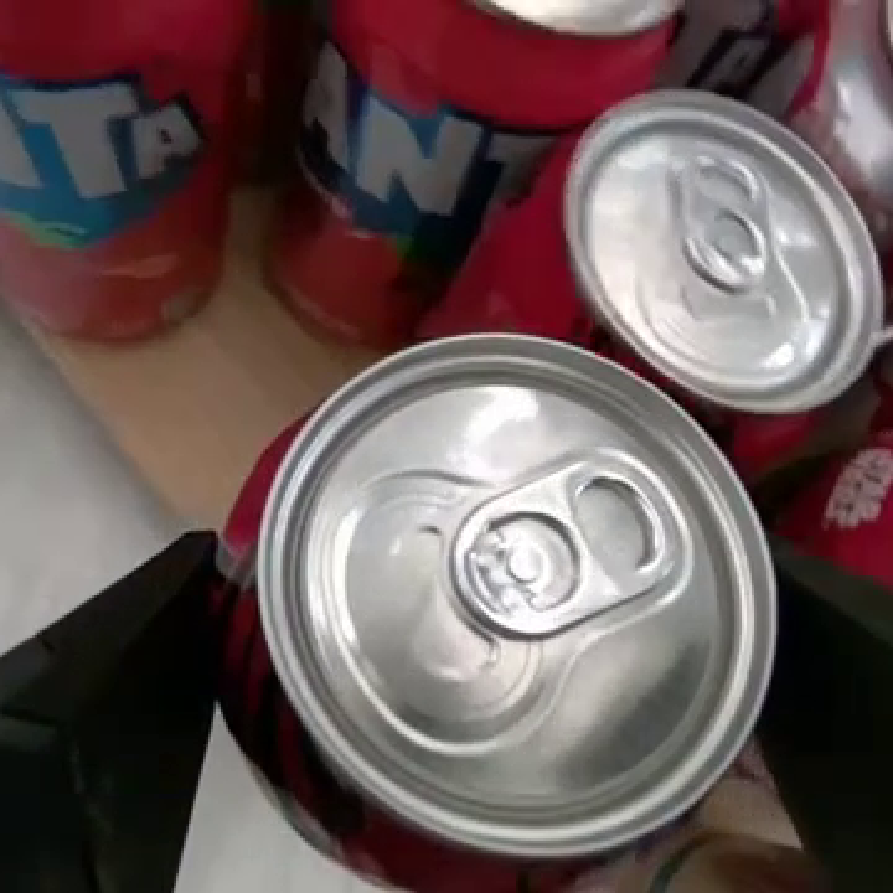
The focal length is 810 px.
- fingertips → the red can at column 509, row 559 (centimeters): 3
